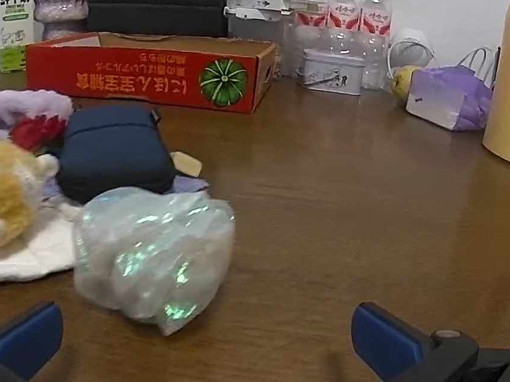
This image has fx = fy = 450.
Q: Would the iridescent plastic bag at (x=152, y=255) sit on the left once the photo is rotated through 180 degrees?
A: no
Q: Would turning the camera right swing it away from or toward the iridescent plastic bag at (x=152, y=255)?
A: away from
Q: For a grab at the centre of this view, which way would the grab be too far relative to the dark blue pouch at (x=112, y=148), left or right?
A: right
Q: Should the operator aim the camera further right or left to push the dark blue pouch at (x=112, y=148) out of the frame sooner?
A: right
